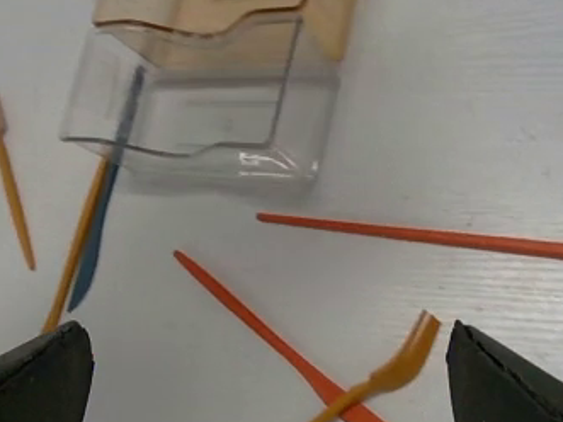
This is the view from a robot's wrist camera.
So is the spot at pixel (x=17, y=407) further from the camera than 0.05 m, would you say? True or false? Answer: True
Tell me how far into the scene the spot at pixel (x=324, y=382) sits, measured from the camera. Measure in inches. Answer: 14.4
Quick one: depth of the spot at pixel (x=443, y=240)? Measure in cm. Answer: 36.0
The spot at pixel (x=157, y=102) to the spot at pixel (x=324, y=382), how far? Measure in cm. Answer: 24.2
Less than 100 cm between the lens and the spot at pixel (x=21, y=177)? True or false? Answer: True
